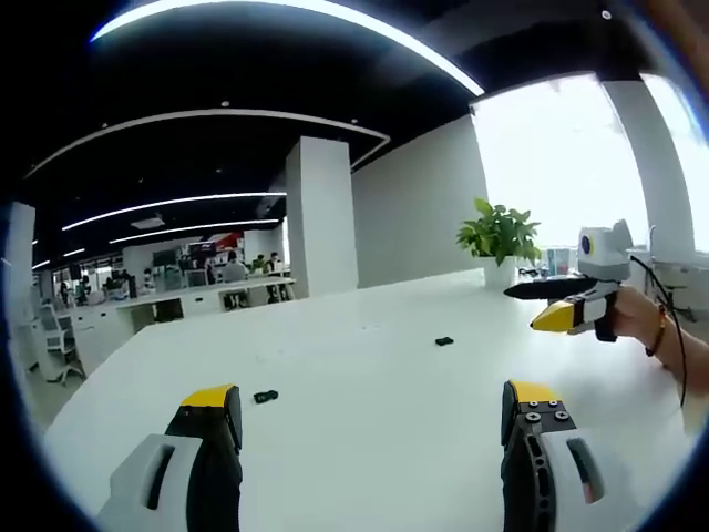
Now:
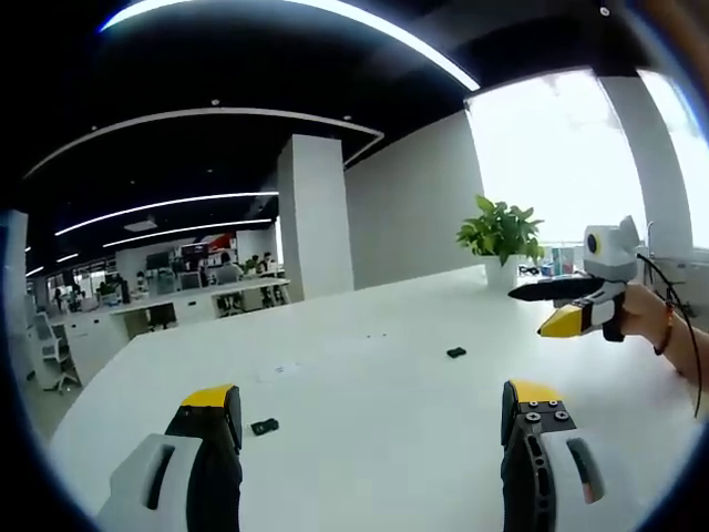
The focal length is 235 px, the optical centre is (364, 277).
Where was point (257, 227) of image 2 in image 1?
[265, 227]
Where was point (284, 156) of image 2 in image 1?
[292, 158]
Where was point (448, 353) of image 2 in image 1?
[436, 341]
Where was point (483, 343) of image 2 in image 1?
[471, 334]
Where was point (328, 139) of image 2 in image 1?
[335, 141]
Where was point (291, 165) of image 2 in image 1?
[299, 167]
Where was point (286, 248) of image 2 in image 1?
[292, 248]
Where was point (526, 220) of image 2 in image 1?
[524, 222]
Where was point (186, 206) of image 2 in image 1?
[193, 205]
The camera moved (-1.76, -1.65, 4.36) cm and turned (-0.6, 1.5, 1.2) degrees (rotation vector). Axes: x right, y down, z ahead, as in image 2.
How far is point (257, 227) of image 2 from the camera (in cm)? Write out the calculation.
In image 1: (265, 227)
Lens distortion: too large to triangulate
Depth by eye ≈ 514.7 cm
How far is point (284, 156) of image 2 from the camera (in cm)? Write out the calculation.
In image 1: (292, 158)
Lens distortion: too large to triangulate
Depth by eye ≈ 283.9 cm
